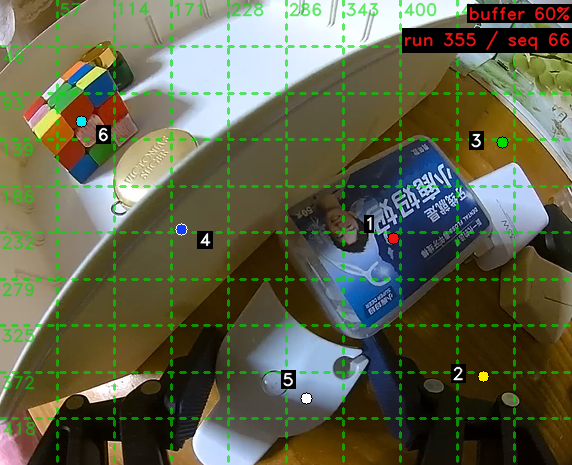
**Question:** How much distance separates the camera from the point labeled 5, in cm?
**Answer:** Approximately 9.2cm.

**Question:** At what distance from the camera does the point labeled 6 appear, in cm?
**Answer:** Approximately 12.0cm.

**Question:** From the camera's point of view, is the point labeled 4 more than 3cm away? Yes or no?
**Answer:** Yes.

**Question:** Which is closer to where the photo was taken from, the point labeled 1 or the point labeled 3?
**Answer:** The point labeled 1.

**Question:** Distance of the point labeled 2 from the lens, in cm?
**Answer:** Approximately 10.6cm.

